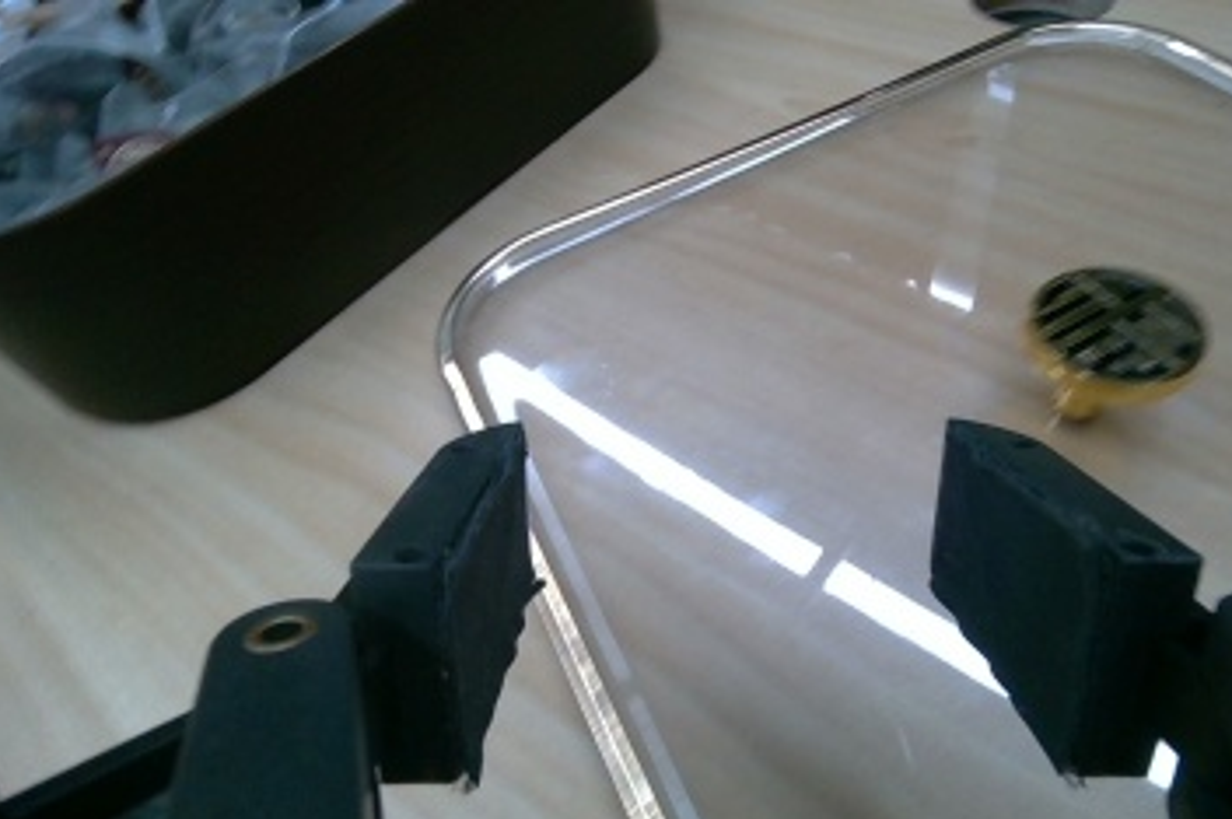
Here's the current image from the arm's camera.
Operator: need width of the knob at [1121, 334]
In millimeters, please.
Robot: 32 millimeters
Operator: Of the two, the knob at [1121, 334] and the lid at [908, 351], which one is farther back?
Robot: the lid
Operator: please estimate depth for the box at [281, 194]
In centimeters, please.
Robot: 19.5 centimeters
